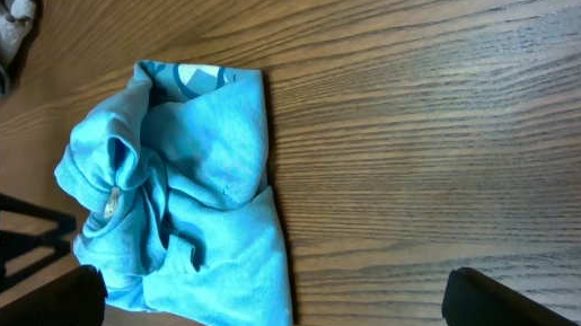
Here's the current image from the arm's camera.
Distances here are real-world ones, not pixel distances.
The point at [203, 221] lies at a distance from the point at [72, 263] of about 31.0 cm.
The point at [518, 10] appears at a camera distance of 17.5 cm.
The point at [203, 221] appears at a camera distance of 26.8 cm.
Measured from the camera, the point at [72, 263] is 46.8 cm away.
The Euclidean distance from the point at [518, 10] to the point at [415, 203] measures 11.0 cm.
The picture puts the point at [287, 102] at a depth of 25.3 cm.
The segment joining the point at [287, 102] and the point at [369, 307] has a length of 14.7 cm.
The range from the camera to the point at [415, 203] is 21.7 cm.
